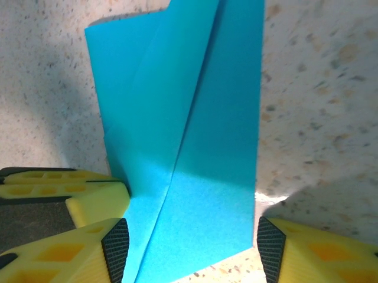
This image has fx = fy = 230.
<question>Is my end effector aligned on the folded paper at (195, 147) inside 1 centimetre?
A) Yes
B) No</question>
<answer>B)</answer>
